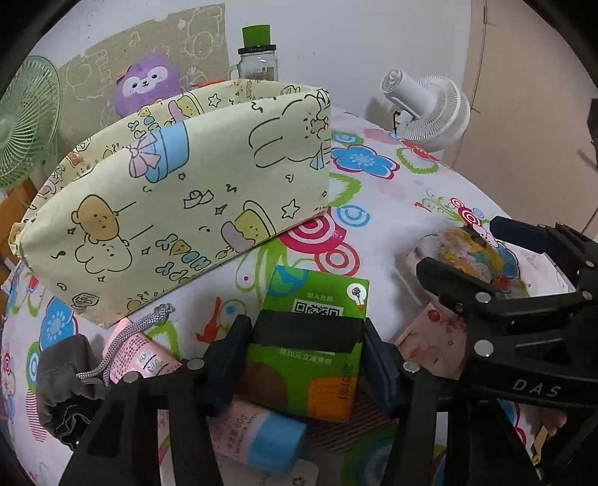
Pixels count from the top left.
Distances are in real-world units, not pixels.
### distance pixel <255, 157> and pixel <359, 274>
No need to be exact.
I'd say 10 cm.

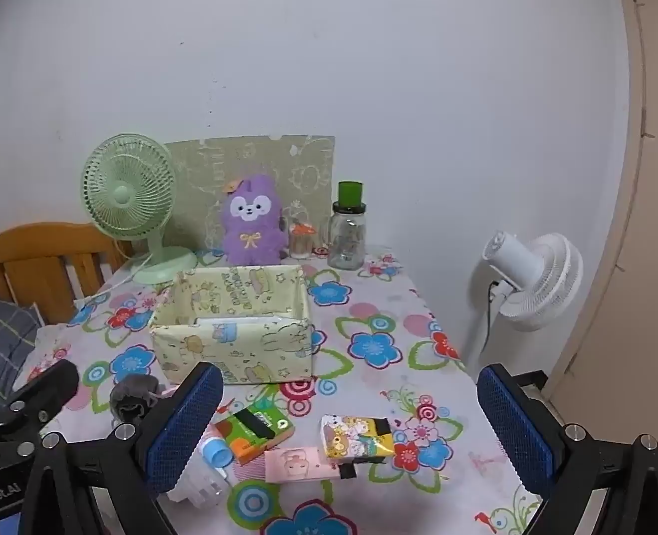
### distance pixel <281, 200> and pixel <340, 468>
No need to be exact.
I'd say 62 cm.

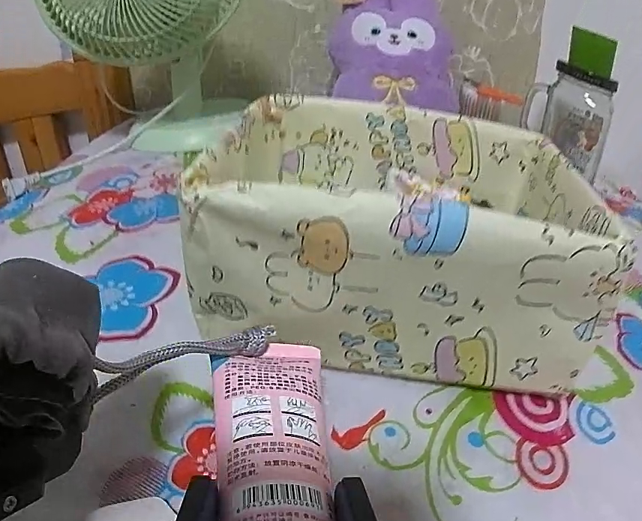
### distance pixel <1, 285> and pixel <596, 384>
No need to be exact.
I'd say 29 cm.

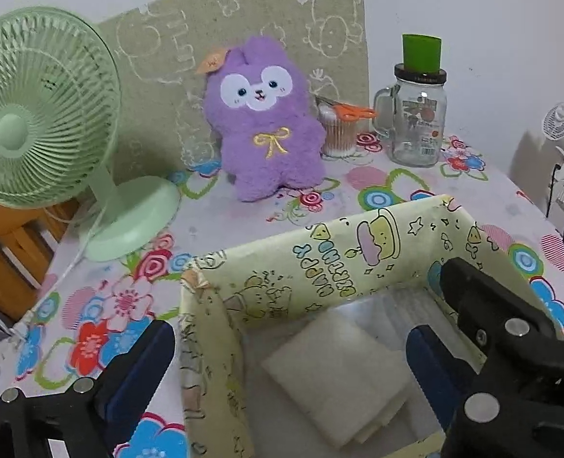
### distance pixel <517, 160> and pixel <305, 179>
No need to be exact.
I'd say 64 cm.

